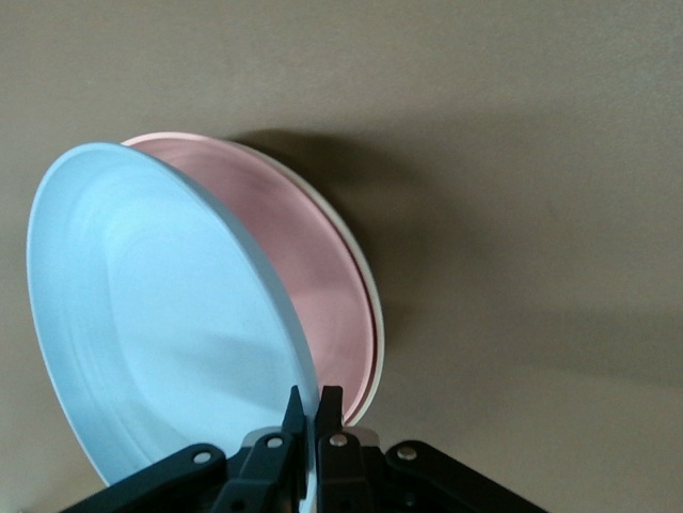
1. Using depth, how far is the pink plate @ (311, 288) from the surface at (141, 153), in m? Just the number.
0.098
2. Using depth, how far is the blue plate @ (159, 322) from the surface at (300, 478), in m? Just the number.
0.109
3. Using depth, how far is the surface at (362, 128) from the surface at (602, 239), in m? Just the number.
0.116
